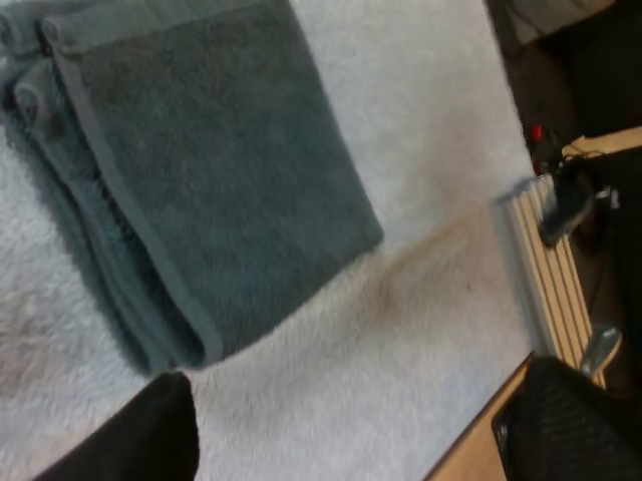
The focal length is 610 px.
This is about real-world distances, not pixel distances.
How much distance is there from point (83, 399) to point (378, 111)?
0.210m

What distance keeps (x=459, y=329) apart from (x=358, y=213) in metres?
0.113

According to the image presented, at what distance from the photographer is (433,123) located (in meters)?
0.377

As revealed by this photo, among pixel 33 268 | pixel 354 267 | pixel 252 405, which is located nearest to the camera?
pixel 33 268

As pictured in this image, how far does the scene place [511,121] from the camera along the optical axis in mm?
470

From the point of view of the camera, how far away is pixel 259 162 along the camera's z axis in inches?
10.41

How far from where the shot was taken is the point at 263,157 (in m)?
0.266

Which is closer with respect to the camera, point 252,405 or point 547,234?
point 252,405

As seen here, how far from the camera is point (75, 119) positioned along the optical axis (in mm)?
208

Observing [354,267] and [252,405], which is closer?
[252,405]

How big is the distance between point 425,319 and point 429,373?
3.0cm

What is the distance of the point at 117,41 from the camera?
22.3 cm

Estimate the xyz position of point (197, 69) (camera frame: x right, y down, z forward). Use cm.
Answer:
(-5.5, -7.3, 24.7)

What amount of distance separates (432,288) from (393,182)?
0.068 m

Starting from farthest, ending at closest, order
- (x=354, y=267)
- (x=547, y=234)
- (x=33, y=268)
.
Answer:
1. (x=547, y=234)
2. (x=354, y=267)
3. (x=33, y=268)

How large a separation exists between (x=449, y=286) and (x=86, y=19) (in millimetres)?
245

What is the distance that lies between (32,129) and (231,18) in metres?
0.105

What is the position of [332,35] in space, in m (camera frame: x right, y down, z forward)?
(-0.001, -0.109, 0.311)

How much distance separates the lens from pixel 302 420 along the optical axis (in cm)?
27.1

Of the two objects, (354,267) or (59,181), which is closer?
(59,181)

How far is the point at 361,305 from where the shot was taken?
310 mm

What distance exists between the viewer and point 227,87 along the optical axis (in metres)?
0.257

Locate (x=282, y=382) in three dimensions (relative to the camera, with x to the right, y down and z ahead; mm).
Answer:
(-23, 57, 265)
